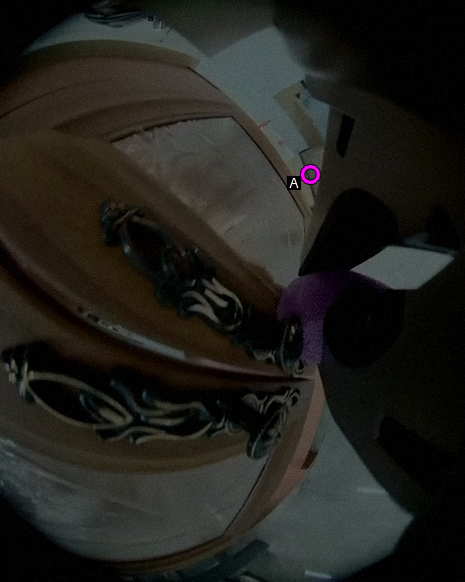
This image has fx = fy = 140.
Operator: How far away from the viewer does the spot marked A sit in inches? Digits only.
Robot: 34.9
